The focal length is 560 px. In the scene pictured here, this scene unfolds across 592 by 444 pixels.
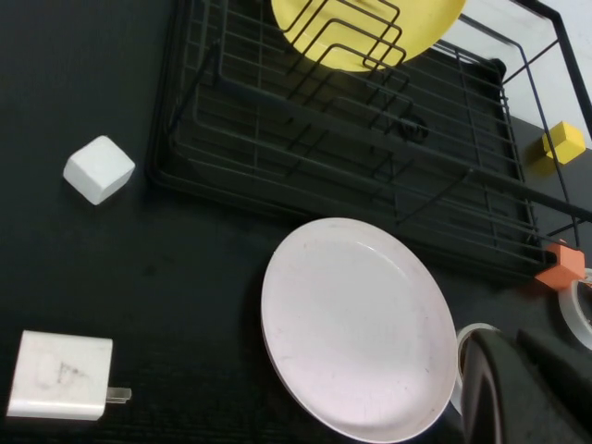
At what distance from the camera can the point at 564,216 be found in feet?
2.444

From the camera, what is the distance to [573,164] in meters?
0.822

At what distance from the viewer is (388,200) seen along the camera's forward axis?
1.896 feet

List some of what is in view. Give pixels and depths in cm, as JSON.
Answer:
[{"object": "plate", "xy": [356, 337], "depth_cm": 48.6}]

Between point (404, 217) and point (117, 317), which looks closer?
point (117, 317)

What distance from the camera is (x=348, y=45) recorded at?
0.619 meters

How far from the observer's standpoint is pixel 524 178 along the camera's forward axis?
2.373 ft

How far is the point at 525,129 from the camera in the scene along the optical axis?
0.800m

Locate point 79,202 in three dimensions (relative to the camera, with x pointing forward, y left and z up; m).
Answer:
(0.435, 0.165, 0.022)

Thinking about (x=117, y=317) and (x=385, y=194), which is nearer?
(x=117, y=317)

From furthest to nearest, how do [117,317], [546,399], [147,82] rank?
[147,82] → [117,317] → [546,399]

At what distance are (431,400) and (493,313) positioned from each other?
15.2cm

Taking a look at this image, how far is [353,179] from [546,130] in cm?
32.5

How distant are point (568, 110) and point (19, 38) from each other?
67.2cm

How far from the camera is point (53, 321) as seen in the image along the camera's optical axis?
0.383 meters

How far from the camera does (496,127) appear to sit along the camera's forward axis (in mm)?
756

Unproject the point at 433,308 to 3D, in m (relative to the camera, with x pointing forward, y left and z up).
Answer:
(0.528, -0.132, -0.074)

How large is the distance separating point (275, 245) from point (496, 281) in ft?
0.867
